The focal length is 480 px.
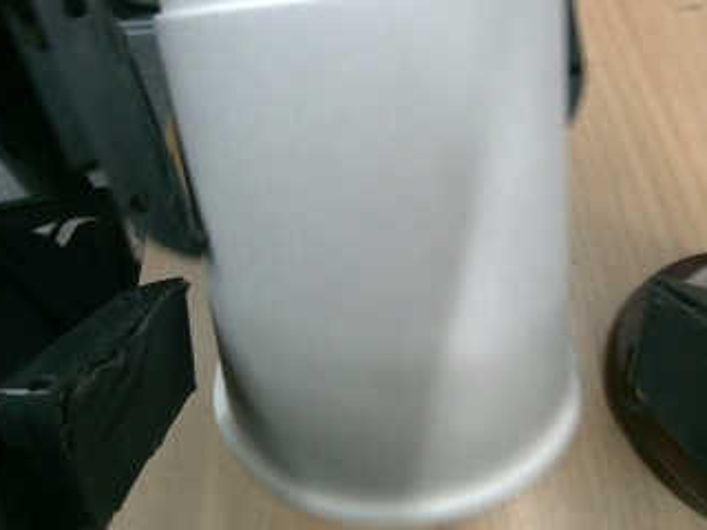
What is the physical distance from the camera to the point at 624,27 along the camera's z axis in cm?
26.7

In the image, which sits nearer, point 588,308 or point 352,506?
point 352,506

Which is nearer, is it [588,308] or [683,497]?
[683,497]

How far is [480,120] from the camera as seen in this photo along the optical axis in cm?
6.1

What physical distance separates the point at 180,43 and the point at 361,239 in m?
0.04

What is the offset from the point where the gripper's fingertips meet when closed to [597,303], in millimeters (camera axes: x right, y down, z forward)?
(90, 10, 85)

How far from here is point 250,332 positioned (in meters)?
0.08

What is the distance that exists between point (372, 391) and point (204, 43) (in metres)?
0.06

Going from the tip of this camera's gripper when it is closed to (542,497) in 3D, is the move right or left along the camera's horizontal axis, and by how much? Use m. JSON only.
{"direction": "right", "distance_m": 0.055}

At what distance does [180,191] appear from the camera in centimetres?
7.3

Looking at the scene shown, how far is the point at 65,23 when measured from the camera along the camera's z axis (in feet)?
0.21

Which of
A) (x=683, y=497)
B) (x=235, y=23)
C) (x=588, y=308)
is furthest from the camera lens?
(x=588, y=308)

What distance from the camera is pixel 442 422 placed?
0.07 meters

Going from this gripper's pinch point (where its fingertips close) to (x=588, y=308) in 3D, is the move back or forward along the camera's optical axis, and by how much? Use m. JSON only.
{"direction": "forward", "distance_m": 0.084}

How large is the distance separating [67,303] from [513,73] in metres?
0.26

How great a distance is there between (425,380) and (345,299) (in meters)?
0.02

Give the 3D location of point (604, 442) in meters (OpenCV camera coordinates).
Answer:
(0.093, 0.066, 0.173)

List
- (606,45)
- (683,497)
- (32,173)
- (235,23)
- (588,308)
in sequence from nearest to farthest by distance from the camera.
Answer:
(235,23)
(683,497)
(588,308)
(606,45)
(32,173)

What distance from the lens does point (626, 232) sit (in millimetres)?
210

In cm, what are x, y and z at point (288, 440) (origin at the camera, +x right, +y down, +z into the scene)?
(-1.1, 3.0, 8.2)

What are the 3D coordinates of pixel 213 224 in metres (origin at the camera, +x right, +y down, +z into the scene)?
(-0.021, -0.006, 0.073)

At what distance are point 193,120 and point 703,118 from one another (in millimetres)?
265

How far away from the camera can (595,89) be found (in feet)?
0.81

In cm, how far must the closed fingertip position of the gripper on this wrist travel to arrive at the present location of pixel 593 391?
11.4

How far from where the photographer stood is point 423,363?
0.07 meters

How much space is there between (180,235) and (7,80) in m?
0.35

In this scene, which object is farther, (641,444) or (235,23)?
(641,444)
